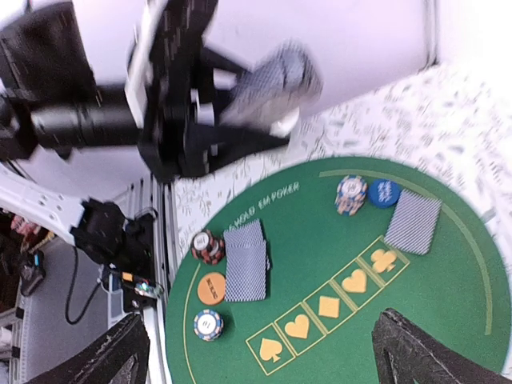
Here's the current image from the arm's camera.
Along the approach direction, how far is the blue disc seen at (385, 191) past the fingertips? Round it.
0.27 m
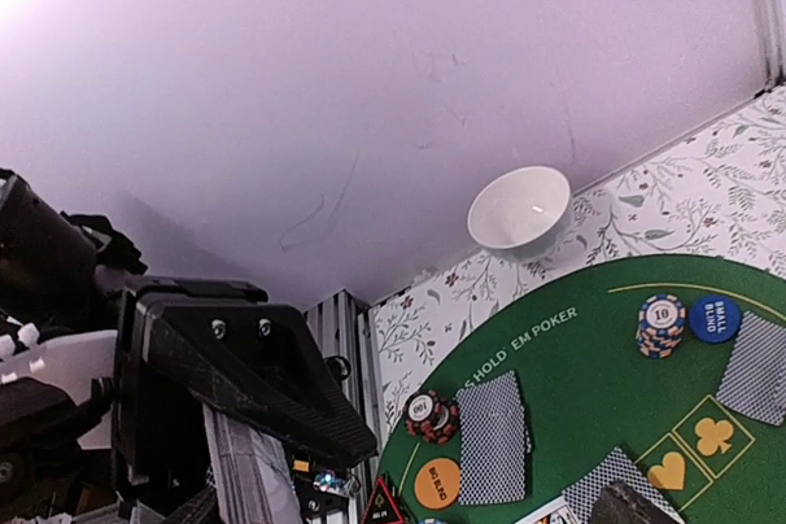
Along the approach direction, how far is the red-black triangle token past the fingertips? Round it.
0.19 m
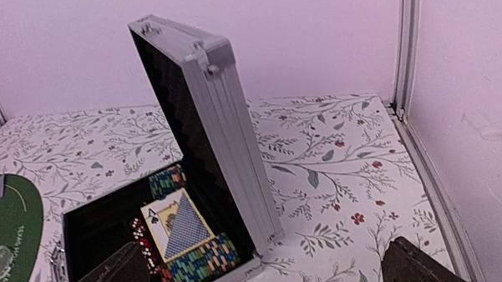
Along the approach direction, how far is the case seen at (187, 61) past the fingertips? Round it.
0.08 m
